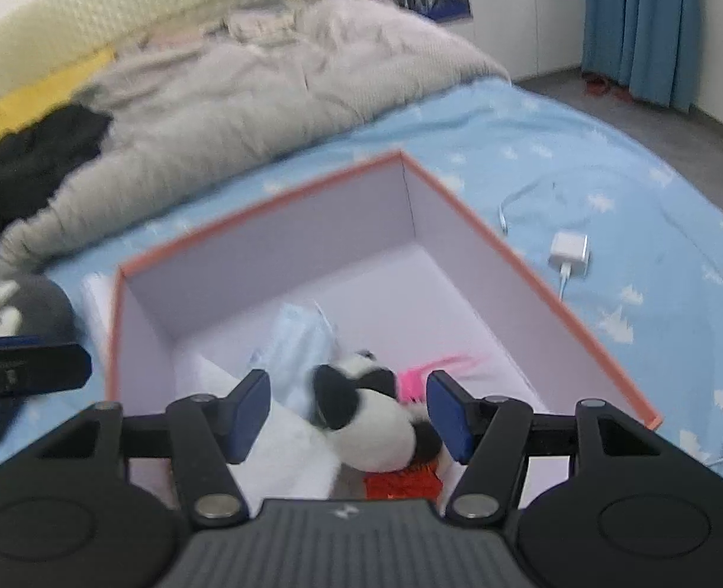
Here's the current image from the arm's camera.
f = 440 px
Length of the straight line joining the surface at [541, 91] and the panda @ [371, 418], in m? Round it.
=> approx. 2.09 metres
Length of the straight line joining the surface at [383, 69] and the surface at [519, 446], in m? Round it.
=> approx. 0.82 metres
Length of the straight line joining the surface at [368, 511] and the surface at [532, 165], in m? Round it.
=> approx. 0.60 metres
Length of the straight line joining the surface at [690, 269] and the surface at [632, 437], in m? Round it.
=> approx. 0.45 metres
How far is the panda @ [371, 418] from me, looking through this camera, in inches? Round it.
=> approx. 10 inches
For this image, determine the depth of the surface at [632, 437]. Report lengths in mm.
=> approx. 74 millimetres
